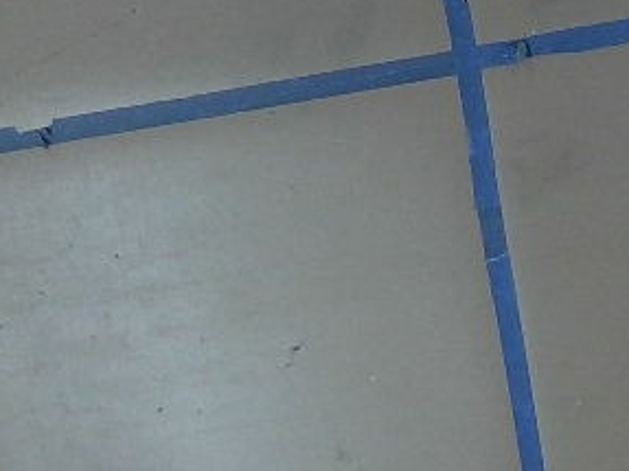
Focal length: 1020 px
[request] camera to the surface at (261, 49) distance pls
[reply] The camera is 43.1 cm from the surface at (261, 49).
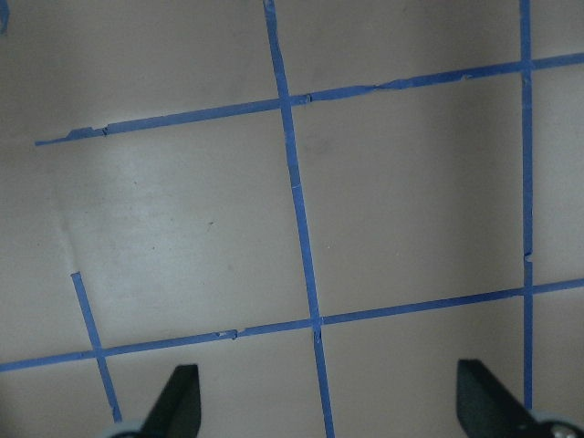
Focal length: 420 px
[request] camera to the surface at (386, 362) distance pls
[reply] The camera is 49.2 cm from the surface at (386, 362).
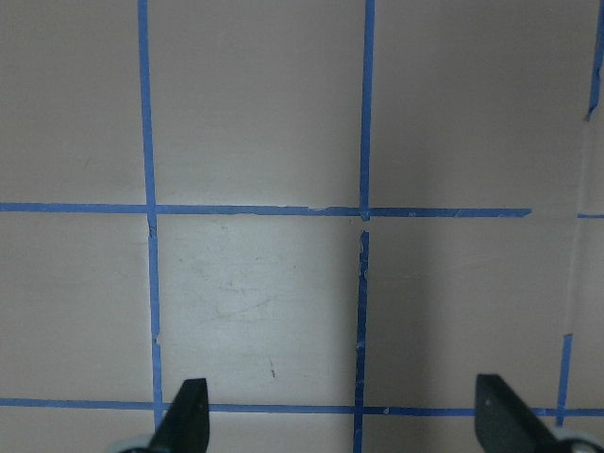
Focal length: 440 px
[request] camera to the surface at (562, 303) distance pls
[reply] The camera is 50.3 cm from the surface at (562, 303).
